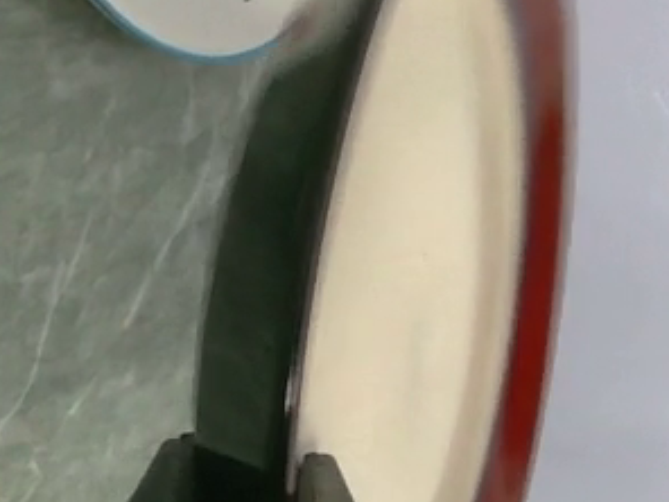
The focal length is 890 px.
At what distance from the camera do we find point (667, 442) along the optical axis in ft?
1.669

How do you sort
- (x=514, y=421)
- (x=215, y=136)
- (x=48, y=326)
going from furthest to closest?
(x=215, y=136), (x=48, y=326), (x=514, y=421)

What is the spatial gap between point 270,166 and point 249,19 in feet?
0.881

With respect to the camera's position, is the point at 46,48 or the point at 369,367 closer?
the point at 369,367

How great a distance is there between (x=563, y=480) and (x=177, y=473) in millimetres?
473

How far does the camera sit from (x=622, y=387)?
51.7 centimetres

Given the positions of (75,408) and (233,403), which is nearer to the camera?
(233,403)

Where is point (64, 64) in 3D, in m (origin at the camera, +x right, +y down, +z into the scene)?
(-0.096, -0.065, 0.318)

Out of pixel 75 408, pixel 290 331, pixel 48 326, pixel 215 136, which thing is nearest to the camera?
pixel 290 331

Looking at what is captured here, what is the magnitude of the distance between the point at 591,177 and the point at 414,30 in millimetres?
330

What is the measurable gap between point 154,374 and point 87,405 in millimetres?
41

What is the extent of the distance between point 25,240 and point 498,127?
17.6 centimetres

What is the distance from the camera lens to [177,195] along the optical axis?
0.387 m

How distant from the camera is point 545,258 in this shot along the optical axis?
0.935ft

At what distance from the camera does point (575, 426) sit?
0.540 meters

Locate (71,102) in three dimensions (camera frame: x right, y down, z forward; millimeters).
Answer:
(-96, -53, 325)

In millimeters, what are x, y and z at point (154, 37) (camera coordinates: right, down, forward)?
(-65, -76, 328)

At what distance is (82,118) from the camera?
1.086ft

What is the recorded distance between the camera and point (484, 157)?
25.1cm

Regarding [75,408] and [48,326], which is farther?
[75,408]

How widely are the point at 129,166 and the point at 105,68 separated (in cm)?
4.1

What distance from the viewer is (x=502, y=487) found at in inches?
10.73

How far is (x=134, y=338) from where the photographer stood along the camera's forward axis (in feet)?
1.263
